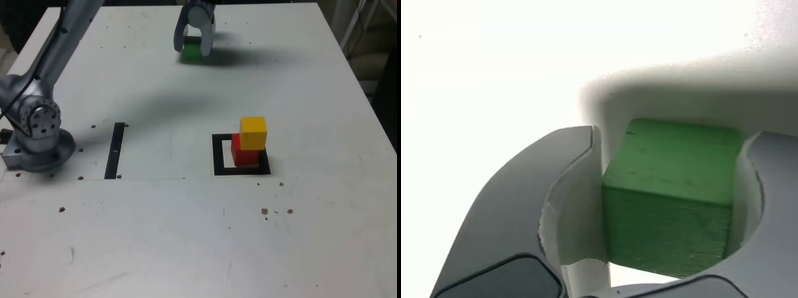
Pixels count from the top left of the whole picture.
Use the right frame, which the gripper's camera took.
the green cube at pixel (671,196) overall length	0.053 metres
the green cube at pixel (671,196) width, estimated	0.036 metres
